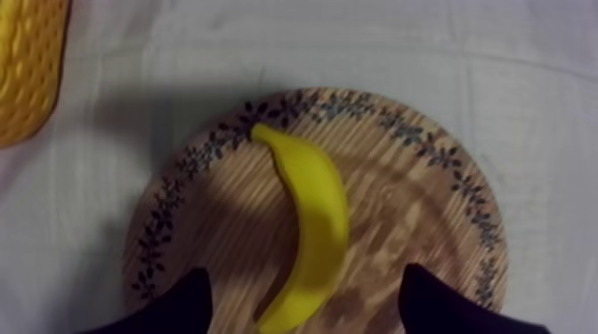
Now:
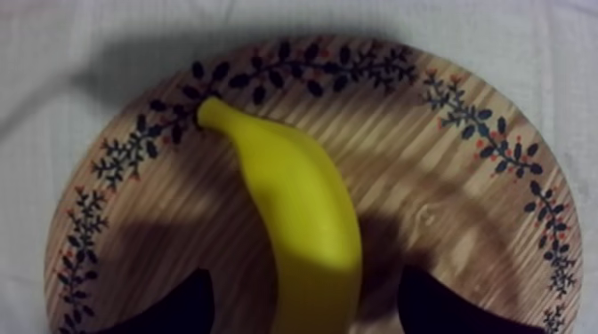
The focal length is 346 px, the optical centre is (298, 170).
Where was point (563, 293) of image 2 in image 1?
[492, 249]
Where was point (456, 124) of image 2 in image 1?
[400, 137]
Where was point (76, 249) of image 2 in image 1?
[157, 220]
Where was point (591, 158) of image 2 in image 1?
[505, 157]
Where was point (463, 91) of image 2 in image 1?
[403, 118]
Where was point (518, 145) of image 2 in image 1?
[442, 148]
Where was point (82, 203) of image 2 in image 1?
[166, 188]
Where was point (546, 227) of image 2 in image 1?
[470, 201]
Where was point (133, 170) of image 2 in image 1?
[206, 166]
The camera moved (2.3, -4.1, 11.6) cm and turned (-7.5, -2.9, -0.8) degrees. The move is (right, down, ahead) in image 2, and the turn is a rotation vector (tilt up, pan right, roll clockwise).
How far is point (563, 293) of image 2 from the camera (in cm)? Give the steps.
Match in image 1: (492, 249)
Lens distortion: too large to triangulate
Depth ≈ 16.7 cm
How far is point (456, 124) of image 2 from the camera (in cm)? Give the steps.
Match in image 1: (400, 137)
Lens distortion: too large to triangulate
Depth ≈ 15.9 cm
